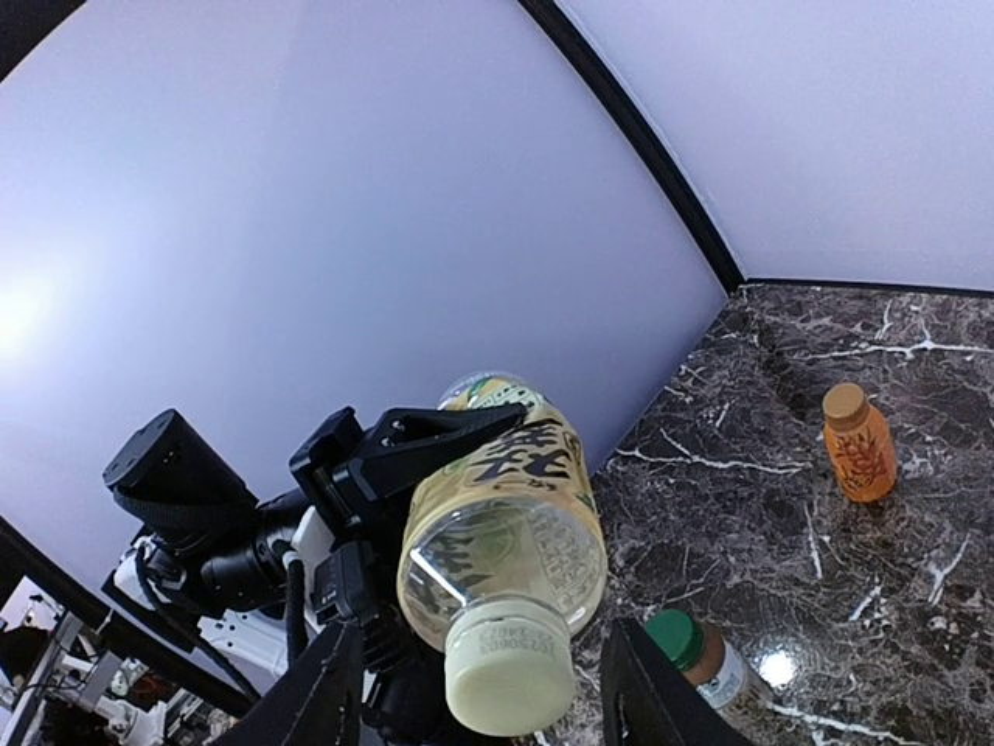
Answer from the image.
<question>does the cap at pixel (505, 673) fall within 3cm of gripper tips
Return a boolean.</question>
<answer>true</answer>
